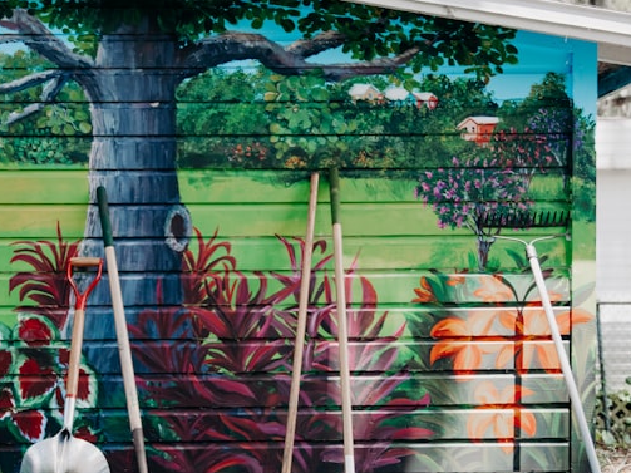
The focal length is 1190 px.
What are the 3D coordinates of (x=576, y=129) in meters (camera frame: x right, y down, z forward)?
(1.22, -0.50, 5.84)

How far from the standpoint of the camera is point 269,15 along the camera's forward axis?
18.6 feet

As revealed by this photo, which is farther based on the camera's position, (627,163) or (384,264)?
(627,163)

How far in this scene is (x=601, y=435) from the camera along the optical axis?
984 cm

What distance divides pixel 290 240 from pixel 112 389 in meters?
1.10

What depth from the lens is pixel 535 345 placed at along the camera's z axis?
5.79 metres

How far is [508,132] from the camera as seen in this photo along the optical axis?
5830mm

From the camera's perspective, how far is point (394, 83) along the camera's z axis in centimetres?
577

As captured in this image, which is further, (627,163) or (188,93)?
(627,163)

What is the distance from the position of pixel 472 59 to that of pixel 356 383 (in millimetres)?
1618

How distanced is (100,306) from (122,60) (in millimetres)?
1155

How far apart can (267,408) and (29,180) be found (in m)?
1.55

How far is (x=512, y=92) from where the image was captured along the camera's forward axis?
230 inches

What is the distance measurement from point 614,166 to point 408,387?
802cm

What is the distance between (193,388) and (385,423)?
0.92 metres

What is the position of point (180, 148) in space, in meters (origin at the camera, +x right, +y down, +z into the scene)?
(-0.64, -0.41, 5.61)

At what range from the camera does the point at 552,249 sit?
5811 millimetres

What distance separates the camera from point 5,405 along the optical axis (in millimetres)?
5411

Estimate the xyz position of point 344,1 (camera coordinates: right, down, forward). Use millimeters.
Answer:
(124, -1064, 5565)

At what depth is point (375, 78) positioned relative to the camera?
5.75 meters
